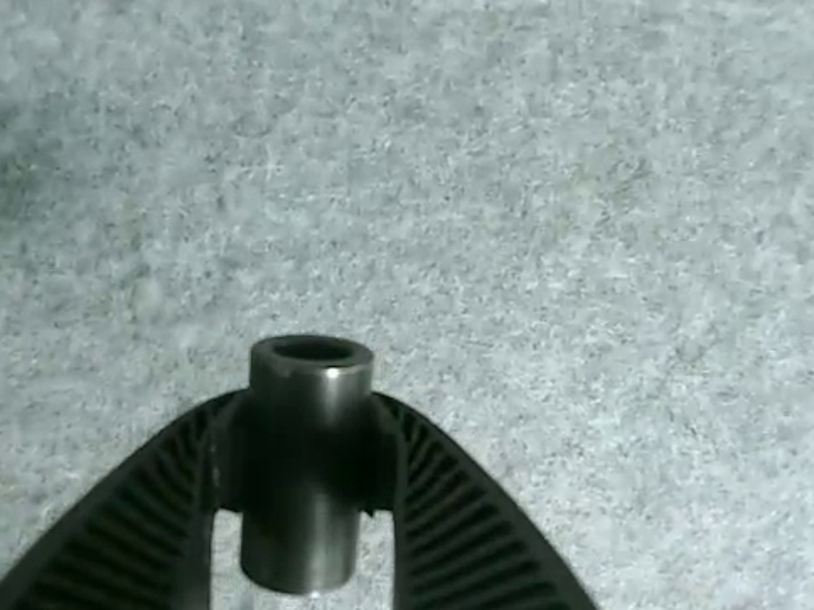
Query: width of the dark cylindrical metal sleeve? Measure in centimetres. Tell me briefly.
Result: Around 1.8 centimetres, I'd say.
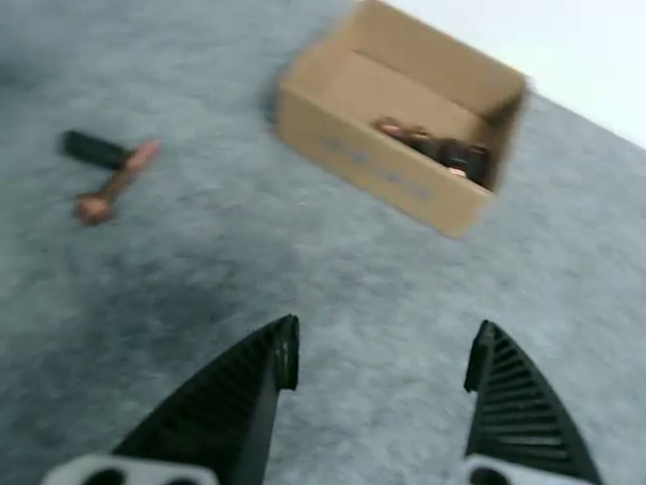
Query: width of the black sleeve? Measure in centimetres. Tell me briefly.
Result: Around 1.7 centimetres, I'd say.
